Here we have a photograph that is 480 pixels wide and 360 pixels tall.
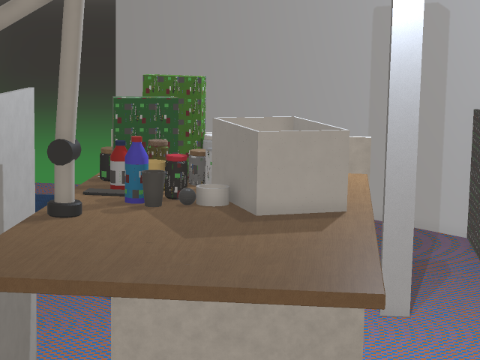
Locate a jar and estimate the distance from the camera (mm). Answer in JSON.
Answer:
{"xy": [196, 166], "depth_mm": 3169}

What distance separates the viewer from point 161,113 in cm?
312.5

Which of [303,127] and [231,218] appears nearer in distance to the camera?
[231,218]

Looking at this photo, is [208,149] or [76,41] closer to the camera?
[76,41]

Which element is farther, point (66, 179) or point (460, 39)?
point (460, 39)

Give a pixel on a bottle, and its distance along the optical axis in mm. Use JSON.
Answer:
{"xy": [134, 171], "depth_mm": 2846}

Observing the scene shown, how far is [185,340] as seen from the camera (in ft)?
12.170

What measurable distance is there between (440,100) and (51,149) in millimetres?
3937

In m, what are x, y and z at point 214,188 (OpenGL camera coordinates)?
(-0.071, -0.023, -2.843)

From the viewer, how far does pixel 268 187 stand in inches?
107.20

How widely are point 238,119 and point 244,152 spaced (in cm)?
28.6

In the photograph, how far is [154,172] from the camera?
2.852 metres

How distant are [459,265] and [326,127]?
274.7 centimetres

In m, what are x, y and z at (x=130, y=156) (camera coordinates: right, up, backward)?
(-0.298, 0.064, -2.845)

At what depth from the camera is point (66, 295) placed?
15.404ft

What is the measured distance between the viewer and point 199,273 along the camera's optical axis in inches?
82.67

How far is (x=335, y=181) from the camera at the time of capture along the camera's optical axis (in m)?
2.785

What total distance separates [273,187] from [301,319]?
41.29 inches

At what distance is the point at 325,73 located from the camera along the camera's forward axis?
6.821 metres
